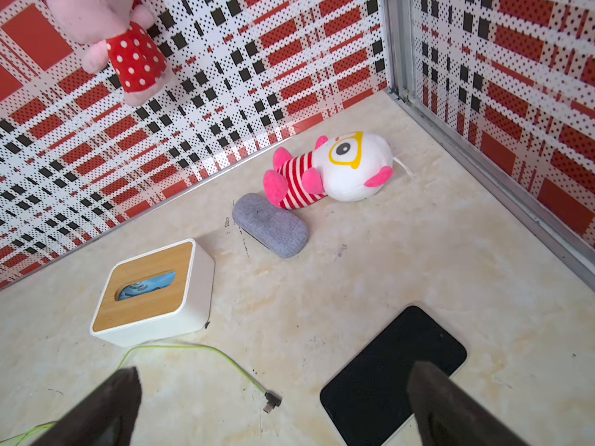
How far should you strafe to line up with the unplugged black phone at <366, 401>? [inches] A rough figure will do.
About 4 in right, I think.
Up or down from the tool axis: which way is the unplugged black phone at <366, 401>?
Go down.
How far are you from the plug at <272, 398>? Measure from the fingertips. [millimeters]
Around 269 mm to the plug at <272, 398>.
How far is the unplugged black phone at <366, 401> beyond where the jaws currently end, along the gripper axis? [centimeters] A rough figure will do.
Close to 12 cm.
